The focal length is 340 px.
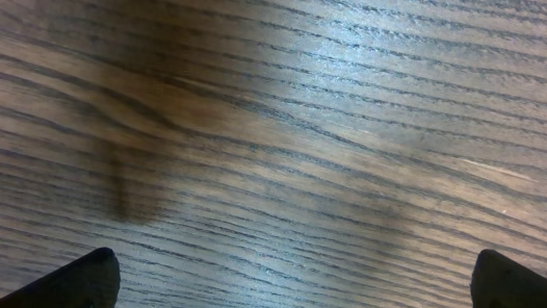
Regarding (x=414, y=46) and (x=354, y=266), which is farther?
(x=354, y=266)

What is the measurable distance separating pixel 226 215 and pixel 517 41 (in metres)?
0.113

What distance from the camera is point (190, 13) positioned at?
0.098 m

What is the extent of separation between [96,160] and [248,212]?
5.1cm

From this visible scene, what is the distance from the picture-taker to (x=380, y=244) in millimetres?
123

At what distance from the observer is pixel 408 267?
12.7 centimetres

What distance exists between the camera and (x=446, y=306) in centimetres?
13.4

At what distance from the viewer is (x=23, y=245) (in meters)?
0.114

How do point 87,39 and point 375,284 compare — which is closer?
point 87,39

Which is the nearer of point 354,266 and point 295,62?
point 295,62

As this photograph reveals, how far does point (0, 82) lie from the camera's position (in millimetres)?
100

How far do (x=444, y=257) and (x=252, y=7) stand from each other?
4.48 inches

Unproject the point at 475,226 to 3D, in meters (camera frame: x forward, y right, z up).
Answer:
(0.125, 0.077, -0.028)

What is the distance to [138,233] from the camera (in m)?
0.116

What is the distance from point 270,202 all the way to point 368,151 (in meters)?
0.037

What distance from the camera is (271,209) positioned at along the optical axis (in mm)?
116

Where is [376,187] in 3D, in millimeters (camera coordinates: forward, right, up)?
(117, 36, -12)

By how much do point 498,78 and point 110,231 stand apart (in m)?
0.140

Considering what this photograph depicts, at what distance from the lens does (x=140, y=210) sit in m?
0.113

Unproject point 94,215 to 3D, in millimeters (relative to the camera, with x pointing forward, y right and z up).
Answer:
(113, -58, -20)

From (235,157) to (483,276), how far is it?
7.7 centimetres
